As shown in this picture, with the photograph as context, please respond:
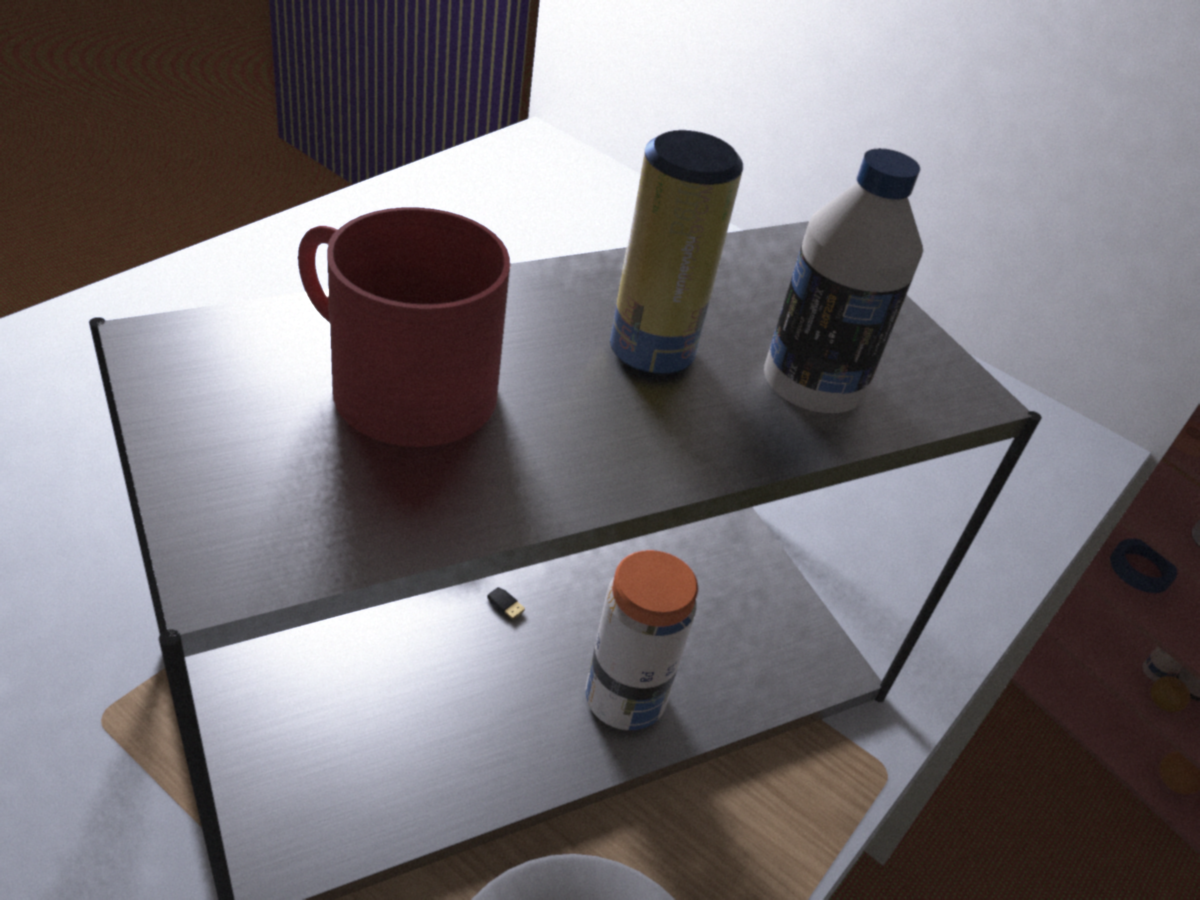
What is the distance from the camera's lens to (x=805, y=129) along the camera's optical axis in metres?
1.249

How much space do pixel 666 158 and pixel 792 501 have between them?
53.0 centimetres

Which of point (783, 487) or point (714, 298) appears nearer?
point (783, 487)

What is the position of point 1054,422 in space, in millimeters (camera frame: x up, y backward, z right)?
(30, -1168, 495)

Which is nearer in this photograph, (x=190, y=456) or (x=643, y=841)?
(x=190, y=456)

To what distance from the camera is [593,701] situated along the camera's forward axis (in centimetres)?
78.6

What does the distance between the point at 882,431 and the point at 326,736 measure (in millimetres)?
434

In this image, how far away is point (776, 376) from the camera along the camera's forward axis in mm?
637

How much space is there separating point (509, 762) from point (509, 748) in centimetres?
1.1

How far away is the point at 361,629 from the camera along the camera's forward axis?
32.45 inches

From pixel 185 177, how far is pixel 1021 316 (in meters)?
2.527

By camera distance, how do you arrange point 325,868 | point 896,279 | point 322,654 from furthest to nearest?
point 322,654
point 325,868
point 896,279

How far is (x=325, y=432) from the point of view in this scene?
22.15 inches

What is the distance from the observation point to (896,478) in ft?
3.492

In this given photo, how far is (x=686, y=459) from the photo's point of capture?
0.586 meters

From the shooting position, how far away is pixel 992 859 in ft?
5.969

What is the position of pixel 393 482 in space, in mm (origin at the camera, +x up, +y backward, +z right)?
(-16, -543, -105)
